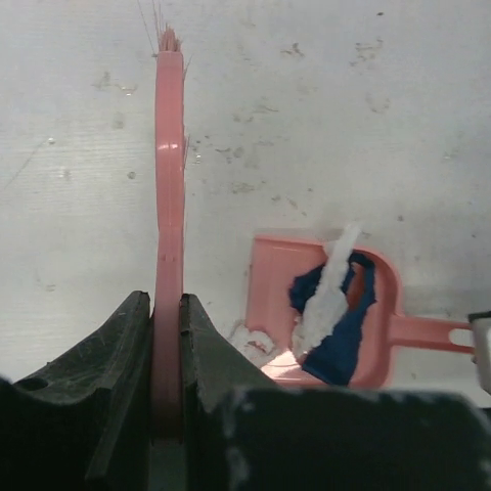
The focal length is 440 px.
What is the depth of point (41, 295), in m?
0.41
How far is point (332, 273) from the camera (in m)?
0.40
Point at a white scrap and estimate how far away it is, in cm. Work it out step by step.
Location: (323, 312)
Opposite edges: (308, 351), (355, 224)
Span in the image = sqrt((355 - 308)^2 + (351 - 224)^2) = 135 px
True span ≈ 12.8 cm
Distance from the camera = focal length * true span / span in the image = 440 * 12.8 / 135 = 41.7 cm
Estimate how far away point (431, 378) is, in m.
0.44
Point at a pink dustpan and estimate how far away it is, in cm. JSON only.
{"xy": [287, 256], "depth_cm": 41.9}
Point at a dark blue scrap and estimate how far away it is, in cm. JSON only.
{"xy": [329, 363], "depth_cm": 40.2}
